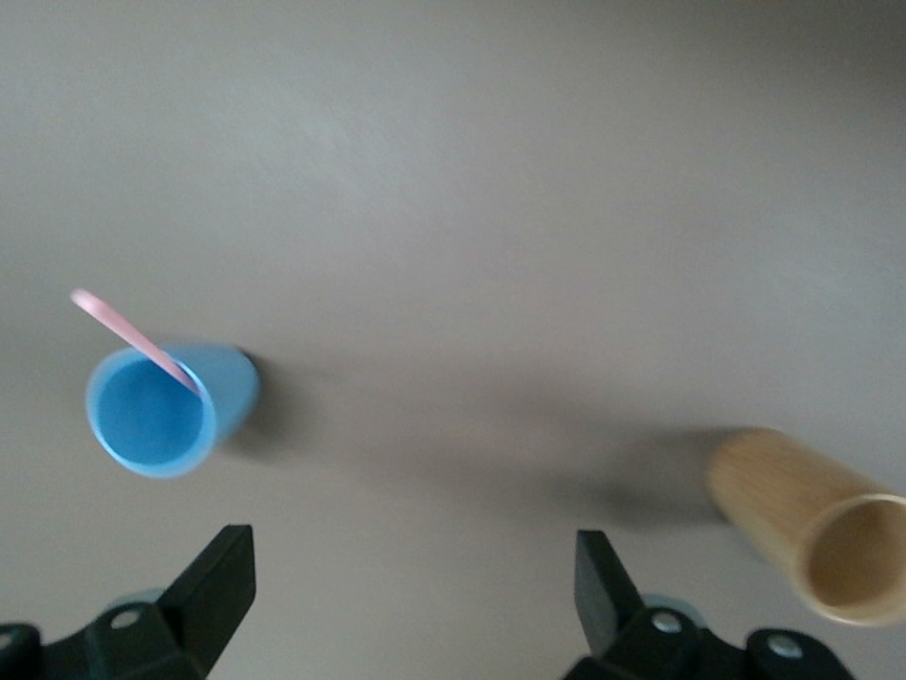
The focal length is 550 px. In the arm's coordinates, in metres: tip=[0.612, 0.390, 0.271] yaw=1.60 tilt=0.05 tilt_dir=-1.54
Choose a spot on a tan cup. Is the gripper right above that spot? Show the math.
Tan cup: at (826, 523)
Spot straight below the gripper: (458, 377)
Error right in the picture ≈ 0.219 m
Error up in the picture ≈ -0.067 m
Picture right, in the arm's axes = (cos(yaw), sin(yaw)) = (cos(1.60), sin(1.60)) = (-0.029, 1.000)
Picture up, in the arm's axes = (-sin(yaw), cos(yaw)) = (-1.000, -0.029)
Move = error right * picture right + error up * picture up = 0.219 * (-0.029, 1.000) + (-0.067) * (-1.000, -0.029) = (0.061, 0.221) m
Goal = tip + move = (0.612, 0.390) + (0.061, 0.221) = (0.673, 0.611) m
Distance to move = sqrt(0.061^2 + 0.221^2) = 0.229 m
Lined up (within 0.02 m)? 0.229 >= 0.02, so no
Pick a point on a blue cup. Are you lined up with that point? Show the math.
Blue cup: at (159, 428)
Spot straight below the gripper: (458, 377)
Error right in the picture ≈ -0.215 m
Error up in the picture ≈ -0.026 m
Picture right, in the arm's axes = (cos(yaw), sin(yaw)) = (cos(1.60), sin(1.60)) = (-0.029, 1.000)
Picture up, in the arm's axes = (-sin(yaw), cos(yaw)) = (-1.000, -0.029)
Move = error right * picture right + error up * picture up = -0.215 * (-0.029, 1.000) + (-0.026) * (-1.000, -0.029) = (0.032, -0.214) m
Goal = tip + move = (0.612, 0.390) + (0.032, -0.214) = (0.644, 0.176) m
Distance to move = sqrt(0.032^2 + (-0.214)^2) = 0.216 m
Lined up (within 0.02 m)? 0.216 >= 0.02, so no
